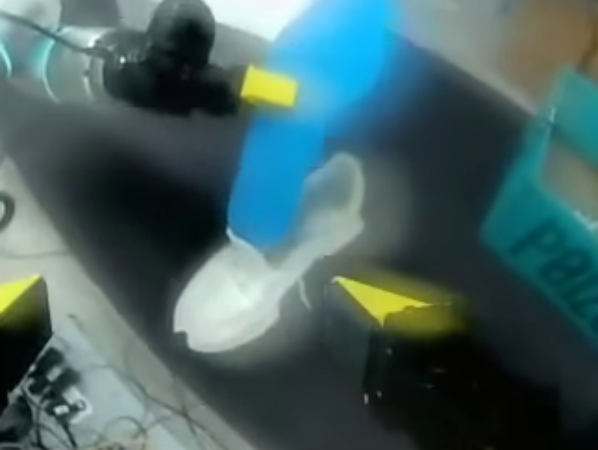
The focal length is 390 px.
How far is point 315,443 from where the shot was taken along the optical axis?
16.67 inches

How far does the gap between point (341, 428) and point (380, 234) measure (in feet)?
0.855

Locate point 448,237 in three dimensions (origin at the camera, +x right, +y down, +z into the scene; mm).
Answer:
(220, 28, 545)

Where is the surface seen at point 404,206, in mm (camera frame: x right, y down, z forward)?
(155, -21, 561)

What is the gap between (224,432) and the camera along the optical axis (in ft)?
3.424

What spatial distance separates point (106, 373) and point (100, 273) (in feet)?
2.354

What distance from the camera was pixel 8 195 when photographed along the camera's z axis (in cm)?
129.0

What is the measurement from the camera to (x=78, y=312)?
1.133 metres

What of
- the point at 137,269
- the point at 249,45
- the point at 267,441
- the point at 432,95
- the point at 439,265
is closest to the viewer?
the point at 267,441

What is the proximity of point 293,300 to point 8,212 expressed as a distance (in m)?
1.379

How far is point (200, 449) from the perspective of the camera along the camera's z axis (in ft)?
3.279

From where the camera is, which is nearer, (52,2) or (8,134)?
(52,2)

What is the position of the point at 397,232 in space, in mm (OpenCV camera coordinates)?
(139, 15, 543)

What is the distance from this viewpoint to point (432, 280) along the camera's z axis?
51.7cm

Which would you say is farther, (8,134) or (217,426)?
(217,426)

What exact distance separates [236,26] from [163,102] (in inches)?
12.10

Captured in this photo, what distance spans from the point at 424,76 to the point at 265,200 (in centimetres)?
51.7

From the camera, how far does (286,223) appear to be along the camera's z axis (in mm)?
309

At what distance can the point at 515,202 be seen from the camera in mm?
453

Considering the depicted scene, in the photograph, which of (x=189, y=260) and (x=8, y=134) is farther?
(x=8, y=134)

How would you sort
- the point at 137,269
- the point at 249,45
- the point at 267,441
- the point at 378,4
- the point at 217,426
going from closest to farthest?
the point at 378,4 < the point at 267,441 < the point at 137,269 < the point at 249,45 < the point at 217,426

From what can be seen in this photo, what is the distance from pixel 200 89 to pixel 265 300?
235mm

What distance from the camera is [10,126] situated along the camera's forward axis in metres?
0.559
